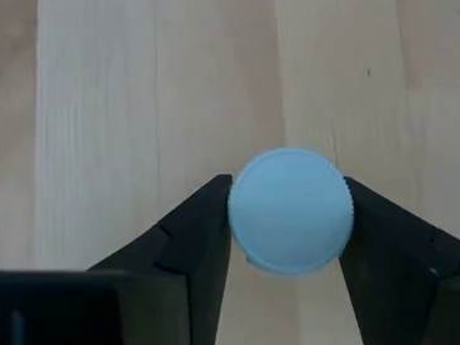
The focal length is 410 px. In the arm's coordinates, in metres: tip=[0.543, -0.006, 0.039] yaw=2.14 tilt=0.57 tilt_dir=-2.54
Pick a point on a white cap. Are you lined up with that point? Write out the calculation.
White cap: pixel (290, 209)
Spot straight below the gripper: (284, 197)
Gap right in the image ≈ 0.000 m
Gap up in the image ≈ -0.004 m
Image right, in the arm's axes = (cos(yaw), sin(yaw)) = (cos(2.14), sin(2.14)) = (-0.539, 0.842)
Image up, in the arm's axes = (-sin(yaw), cos(yaw)) = (-0.842, -0.539)
Move = gap right * image right + gap up * image up = 0.000 * (-0.539, 0.842) + (-0.004) * (-0.842, -0.539) = (0.003, 0.002) m
Target = tip + move = (0.543, -0.006) + (0.003, 0.002) = (0.546, -0.004) m
Length of the move = sqrt(0.003^2 + 0.002^2) = 0.004 m
Lined up (within 0.02 m)? 0.004 < 0.02, so yes
